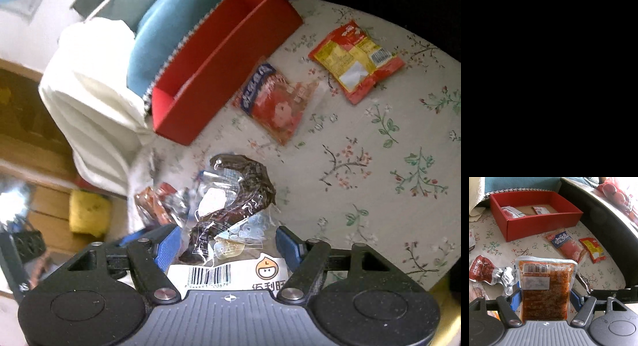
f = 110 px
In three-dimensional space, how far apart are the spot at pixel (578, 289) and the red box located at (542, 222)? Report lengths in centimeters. 19.6 centimetres
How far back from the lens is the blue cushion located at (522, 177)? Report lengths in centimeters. 29.3 centimetres
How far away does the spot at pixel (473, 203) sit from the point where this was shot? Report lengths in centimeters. 21.3 centimetres
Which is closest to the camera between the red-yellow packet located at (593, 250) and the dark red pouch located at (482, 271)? the dark red pouch
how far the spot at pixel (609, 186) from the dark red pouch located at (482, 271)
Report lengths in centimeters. 70.8 centimetres
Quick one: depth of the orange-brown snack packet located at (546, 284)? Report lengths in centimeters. 13.6 centimetres
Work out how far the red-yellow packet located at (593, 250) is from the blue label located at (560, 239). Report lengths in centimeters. 11.8 centimetres
